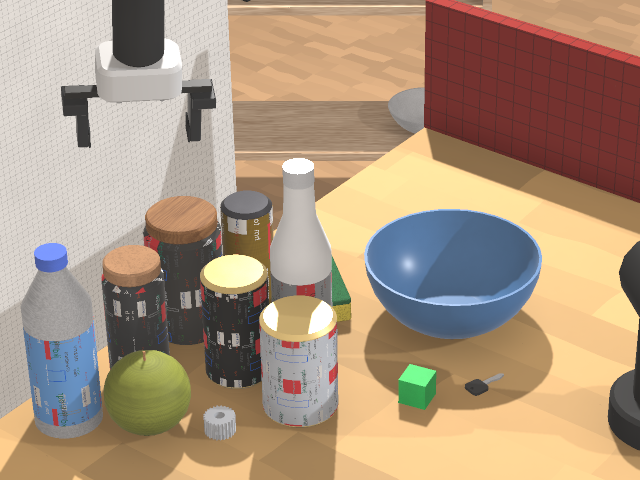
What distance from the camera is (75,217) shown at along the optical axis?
2356mm

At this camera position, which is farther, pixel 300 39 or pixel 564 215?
pixel 300 39

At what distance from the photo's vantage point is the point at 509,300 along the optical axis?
1.886m

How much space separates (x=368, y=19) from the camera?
4.468m

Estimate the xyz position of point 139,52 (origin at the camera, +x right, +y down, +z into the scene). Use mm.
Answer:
(-140, -145, 1468)

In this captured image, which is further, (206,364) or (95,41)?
(95,41)

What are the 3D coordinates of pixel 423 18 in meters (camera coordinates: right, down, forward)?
(0.244, -0.522, 4.467)

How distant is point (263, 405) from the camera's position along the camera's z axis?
72.70 inches

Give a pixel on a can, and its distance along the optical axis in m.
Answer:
(233, 319), 1.834 m

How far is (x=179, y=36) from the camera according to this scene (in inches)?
94.70

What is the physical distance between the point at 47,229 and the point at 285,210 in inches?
23.25

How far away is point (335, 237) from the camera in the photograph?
2.118 metres

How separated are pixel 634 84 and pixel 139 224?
699 millimetres

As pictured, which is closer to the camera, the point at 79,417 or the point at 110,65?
the point at 110,65

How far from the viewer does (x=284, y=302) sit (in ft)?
5.963

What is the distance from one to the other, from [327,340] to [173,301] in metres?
0.204

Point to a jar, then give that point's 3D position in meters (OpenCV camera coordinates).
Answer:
(134, 302), at (-0.178, 0.060, 1.822)

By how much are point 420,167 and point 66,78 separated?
43.5 centimetres

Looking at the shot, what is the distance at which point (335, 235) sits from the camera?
2.121 m
